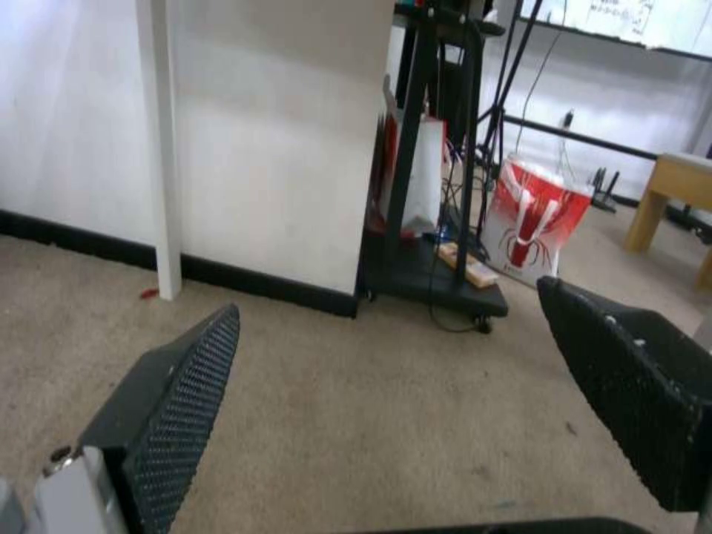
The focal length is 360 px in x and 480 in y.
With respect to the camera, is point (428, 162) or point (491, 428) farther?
point (428, 162)

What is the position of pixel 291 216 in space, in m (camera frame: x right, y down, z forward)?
(-0.152, -0.101, 0.846)

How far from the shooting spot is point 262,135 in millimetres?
786

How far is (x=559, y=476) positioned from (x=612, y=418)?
0.717m

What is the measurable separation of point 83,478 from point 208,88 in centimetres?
81.0

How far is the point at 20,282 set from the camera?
2.555ft

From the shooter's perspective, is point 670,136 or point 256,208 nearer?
point 256,208

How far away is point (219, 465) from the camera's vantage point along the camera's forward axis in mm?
559

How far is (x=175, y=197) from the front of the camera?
79.3 cm

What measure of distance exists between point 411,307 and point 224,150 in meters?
0.569

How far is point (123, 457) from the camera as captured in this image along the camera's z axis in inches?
2.60

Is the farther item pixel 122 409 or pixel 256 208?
pixel 256 208

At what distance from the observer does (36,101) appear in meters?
0.786

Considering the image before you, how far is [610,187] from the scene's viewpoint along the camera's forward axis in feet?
9.076

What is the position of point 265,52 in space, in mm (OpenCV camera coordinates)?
(-185, -337, 731)

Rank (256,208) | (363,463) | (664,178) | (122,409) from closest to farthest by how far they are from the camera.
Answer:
1. (122,409)
2. (363,463)
3. (256,208)
4. (664,178)

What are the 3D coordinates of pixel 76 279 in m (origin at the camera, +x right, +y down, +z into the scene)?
(-0.637, 0.009, 0.819)

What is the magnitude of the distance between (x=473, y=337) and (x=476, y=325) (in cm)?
5.6

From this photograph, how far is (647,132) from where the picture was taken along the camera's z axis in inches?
105.68

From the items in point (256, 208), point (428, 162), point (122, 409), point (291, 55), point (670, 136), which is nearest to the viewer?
point (122, 409)

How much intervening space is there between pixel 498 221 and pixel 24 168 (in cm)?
135.8

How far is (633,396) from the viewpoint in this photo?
0.082m

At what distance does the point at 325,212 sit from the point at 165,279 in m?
0.380
